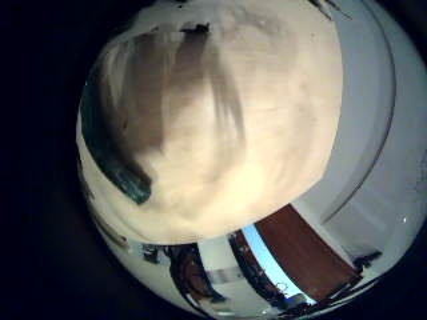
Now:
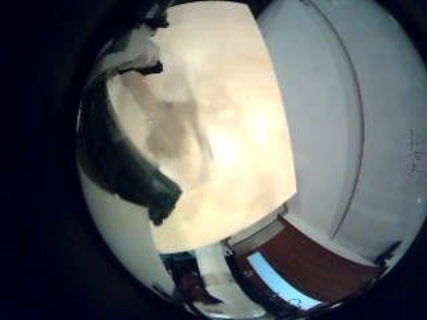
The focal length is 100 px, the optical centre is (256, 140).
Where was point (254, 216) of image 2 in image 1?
[277, 207]
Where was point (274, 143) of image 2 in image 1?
[329, 114]
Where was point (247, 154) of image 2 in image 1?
[301, 123]
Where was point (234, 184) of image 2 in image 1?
[270, 172]
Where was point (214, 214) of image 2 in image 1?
[231, 212]
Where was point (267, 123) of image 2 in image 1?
[330, 82]
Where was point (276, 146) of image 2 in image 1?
[330, 119]
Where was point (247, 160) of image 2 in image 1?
[298, 134]
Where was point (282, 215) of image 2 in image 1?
hidden
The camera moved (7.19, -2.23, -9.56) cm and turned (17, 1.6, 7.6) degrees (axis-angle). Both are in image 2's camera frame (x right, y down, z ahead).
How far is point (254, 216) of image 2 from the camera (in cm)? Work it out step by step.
Match in image 1: (277, 207)
Lens distortion: too large to triangulate
Depth ≈ 24.1 cm
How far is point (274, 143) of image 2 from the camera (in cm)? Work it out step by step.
Match in image 1: (329, 114)
Lens distortion: too large to triangulate
Depth ≈ 25.3 cm
